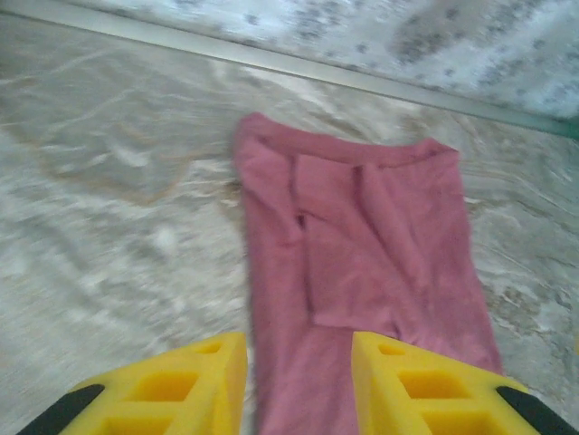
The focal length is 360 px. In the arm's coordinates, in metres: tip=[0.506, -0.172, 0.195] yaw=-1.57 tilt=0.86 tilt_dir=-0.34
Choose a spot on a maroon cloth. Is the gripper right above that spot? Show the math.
Maroon cloth: pixel (358, 230)
Where the gripper would land: (208, 349)
Gap right in the image ≈ 0.116 m
Gap up in the image ≈ 0.095 m
Image right, in the arm's axes = (cos(yaw), sin(yaw)) = (cos(-1.57), sin(-1.57)) = (0.001, -1.000)
Image up, in the arm's axes = (-sin(yaw), cos(yaw)) = (1.000, 0.001)
Move = gap right × image right + gap up × image up = 0.116 × (0.001, -1.000) + 0.095 × (1.000, 0.001) = (0.095, -0.116) m
Goal = tip + move = (0.506, -0.172) + (0.095, -0.116) = (0.601, -0.288) m
Length of the move = √(0.095² + (-0.116)²) = 0.150 m
Lined up (within 0.02 m)? 0.150 ≥ 0.02, so no
